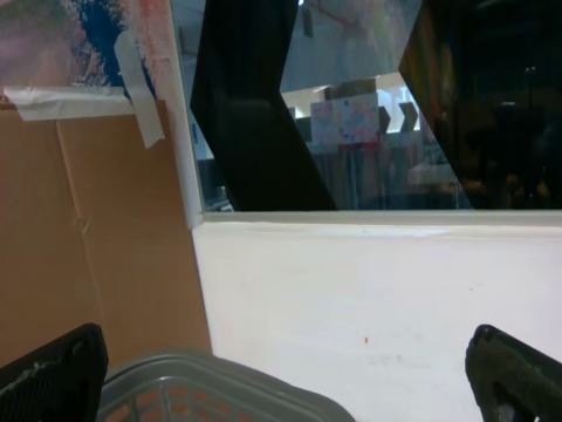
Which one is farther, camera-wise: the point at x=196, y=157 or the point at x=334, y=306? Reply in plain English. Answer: It would be the point at x=196, y=157.
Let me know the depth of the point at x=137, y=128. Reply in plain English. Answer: Roughly 0.646 m from the viewpoint.
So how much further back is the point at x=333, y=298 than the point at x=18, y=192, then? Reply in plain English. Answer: About 0.153 m further away.
